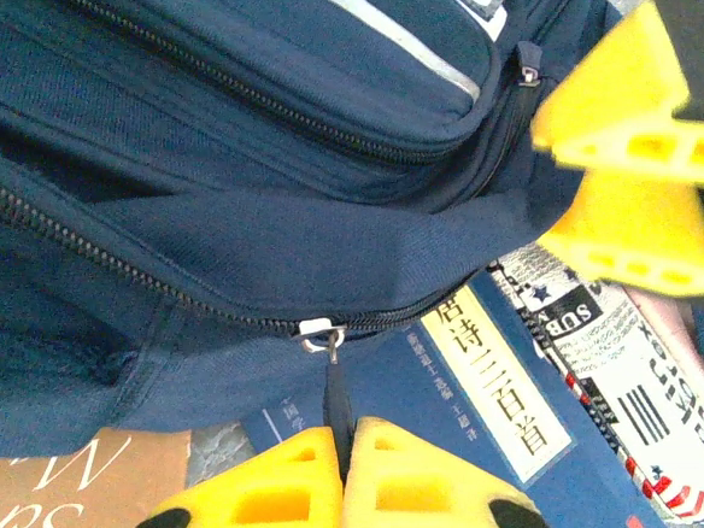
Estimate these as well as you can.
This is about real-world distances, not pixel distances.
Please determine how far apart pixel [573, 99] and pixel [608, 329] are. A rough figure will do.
Around 126 mm.
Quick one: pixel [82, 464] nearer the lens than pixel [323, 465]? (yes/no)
No.
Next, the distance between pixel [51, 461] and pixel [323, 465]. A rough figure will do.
Best guess: 107 mm.
